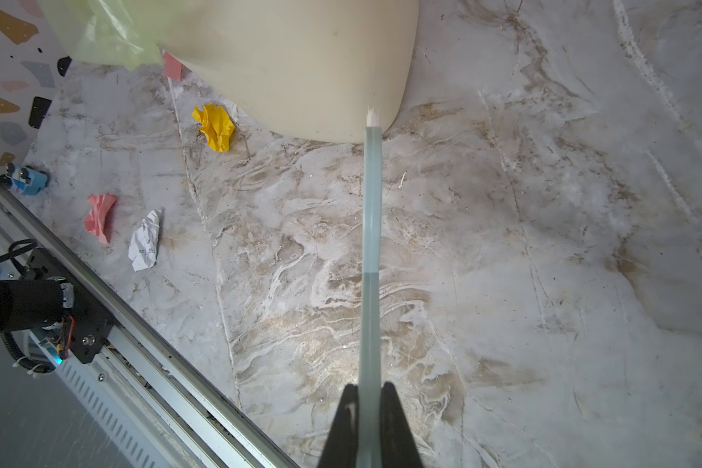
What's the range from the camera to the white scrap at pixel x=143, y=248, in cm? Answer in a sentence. The range from the camera to the white scrap at pixel x=143, y=248 is 38.4 cm.
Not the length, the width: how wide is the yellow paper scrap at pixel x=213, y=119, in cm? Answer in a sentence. The yellow paper scrap at pixel x=213, y=119 is approximately 3.8 cm in width.
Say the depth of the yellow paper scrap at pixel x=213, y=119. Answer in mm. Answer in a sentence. The estimated depth of the yellow paper scrap at pixel x=213, y=119 from the camera is 363 mm.
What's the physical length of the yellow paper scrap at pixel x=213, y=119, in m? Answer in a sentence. The estimate for the length of the yellow paper scrap at pixel x=213, y=119 is 0.062 m.
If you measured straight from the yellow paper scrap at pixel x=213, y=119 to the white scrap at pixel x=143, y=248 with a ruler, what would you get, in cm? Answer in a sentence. From the yellow paper scrap at pixel x=213, y=119 to the white scrap at pixel x=143, y=248 it is 19.6 cm.
